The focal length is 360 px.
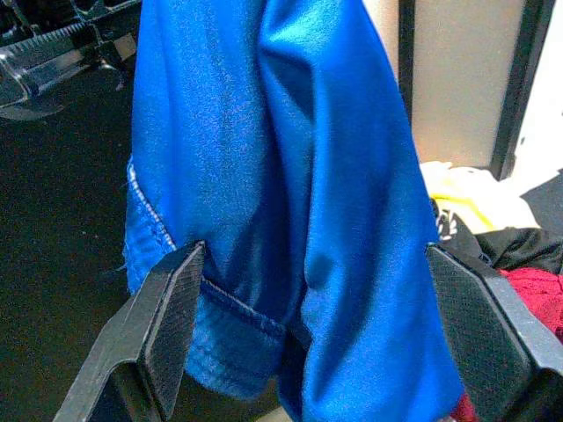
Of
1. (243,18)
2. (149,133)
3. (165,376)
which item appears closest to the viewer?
(165,376)

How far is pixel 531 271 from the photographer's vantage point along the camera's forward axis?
0.362 metres

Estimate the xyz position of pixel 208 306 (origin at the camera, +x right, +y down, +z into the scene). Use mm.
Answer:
(-24, 33, 116)

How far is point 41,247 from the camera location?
36.8cm

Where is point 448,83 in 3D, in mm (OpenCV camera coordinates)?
(408, -303, 876)

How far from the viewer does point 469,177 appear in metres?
0.465

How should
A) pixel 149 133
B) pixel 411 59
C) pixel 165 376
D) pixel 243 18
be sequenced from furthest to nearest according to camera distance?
pixel 411 59
pixel 149 133
pixel 243 18
pixel 165 376

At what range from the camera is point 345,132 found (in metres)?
0.103

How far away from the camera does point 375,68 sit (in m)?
0.103

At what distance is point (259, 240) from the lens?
0.372 ft

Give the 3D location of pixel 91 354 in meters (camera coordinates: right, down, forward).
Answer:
(-0.036, 0.028, 0.066)

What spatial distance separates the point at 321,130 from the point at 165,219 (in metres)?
0.062

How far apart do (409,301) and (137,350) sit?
0.096 metres

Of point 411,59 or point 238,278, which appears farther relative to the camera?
point 411,59

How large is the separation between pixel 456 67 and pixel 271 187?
3.037 feet

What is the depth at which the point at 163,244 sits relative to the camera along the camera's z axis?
122mm

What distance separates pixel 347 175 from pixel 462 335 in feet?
0.174

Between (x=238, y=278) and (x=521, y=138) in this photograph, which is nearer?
(x=238, y=278)

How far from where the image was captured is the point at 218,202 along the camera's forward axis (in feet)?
0.355

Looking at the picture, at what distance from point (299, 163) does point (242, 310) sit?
0.179 ft

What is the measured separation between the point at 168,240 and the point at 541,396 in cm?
10.7

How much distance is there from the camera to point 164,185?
122mm
